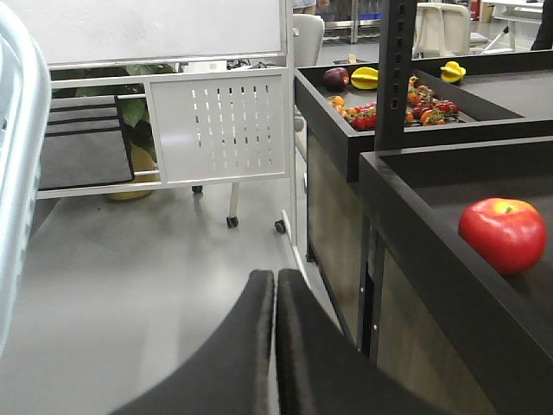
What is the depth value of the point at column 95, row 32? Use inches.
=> 49.1
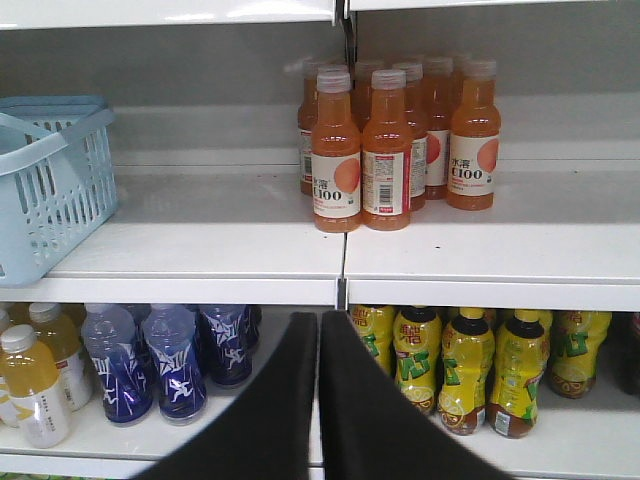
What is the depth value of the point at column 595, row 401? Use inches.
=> 29.2
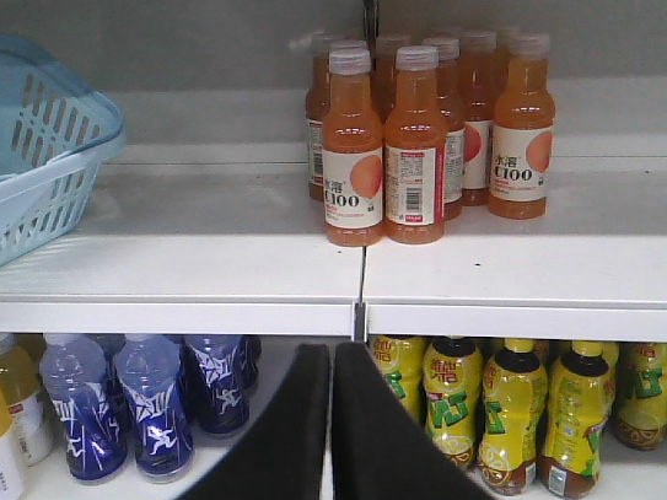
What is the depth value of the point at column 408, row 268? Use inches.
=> 23.4
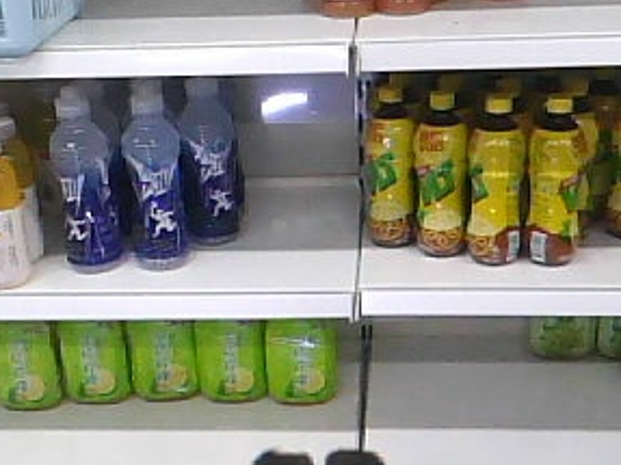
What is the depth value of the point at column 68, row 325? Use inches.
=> 58.0
